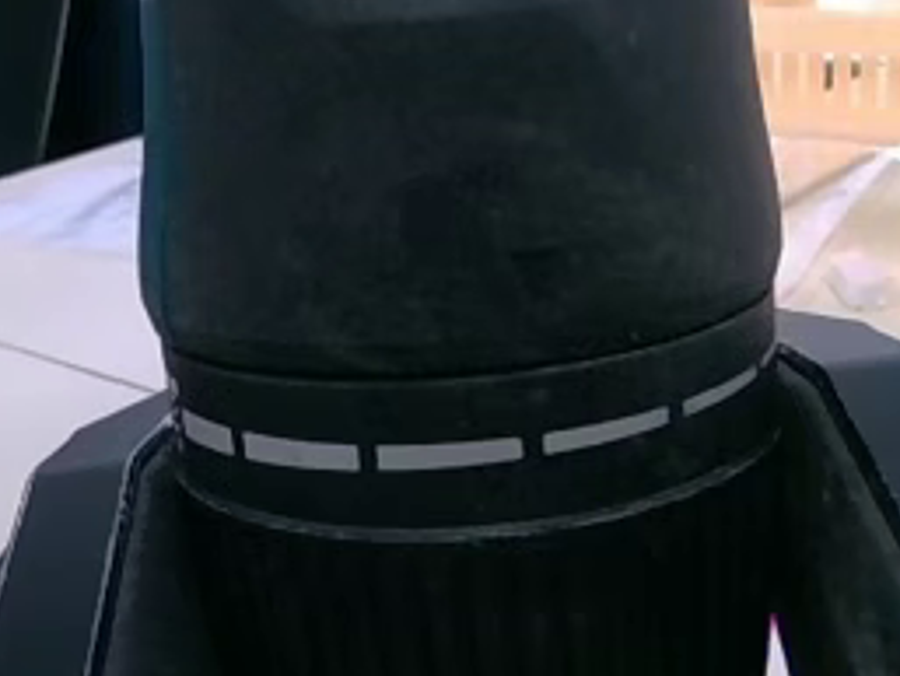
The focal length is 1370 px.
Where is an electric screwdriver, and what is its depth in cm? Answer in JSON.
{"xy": [464, 201], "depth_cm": 6.9}
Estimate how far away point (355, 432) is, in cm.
7.2
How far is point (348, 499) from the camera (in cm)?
7.4
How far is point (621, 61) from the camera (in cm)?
6.9
